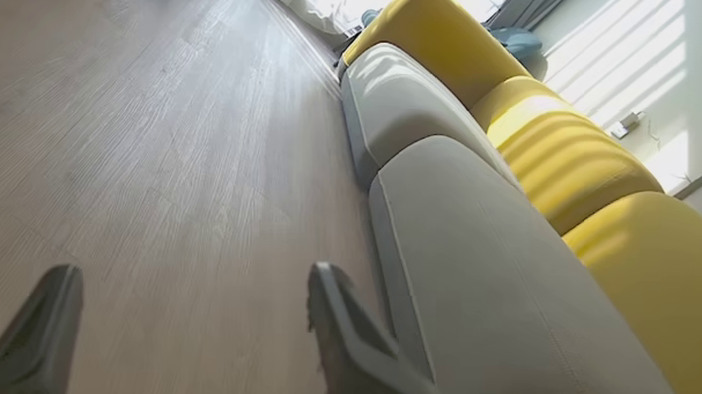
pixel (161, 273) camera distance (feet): 3.0
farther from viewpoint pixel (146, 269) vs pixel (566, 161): pixel (566, 161)
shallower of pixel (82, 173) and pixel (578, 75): pixel (82, 173)
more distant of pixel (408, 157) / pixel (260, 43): pixel (260, 43)
